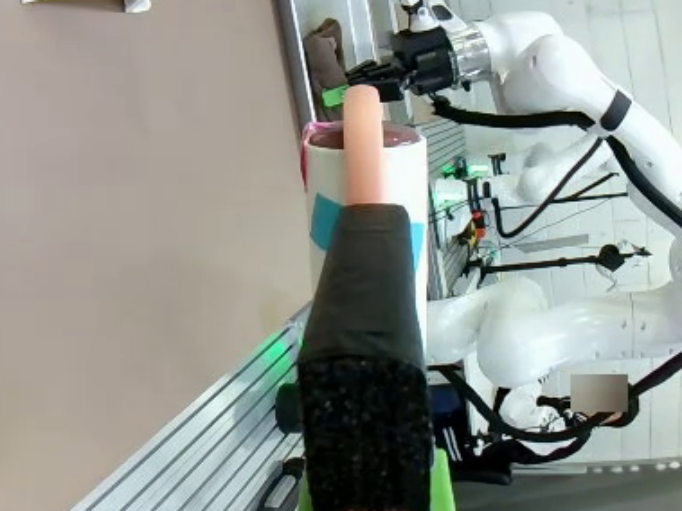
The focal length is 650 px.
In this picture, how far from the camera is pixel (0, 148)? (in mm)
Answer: It's roughly 368 mm from the lens.
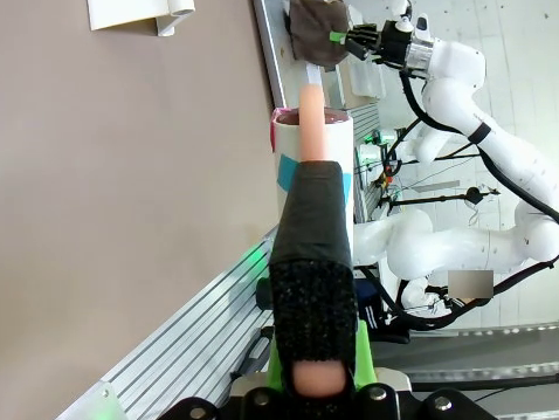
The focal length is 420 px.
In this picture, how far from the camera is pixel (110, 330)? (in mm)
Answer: It's roughly 392 mm from the lens.
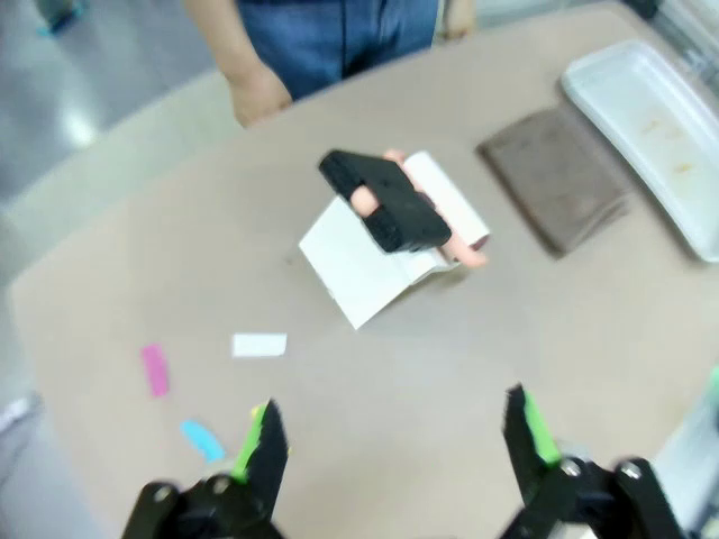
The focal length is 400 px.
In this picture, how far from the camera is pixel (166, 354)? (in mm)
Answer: It's roughly 353 mm from the lens.
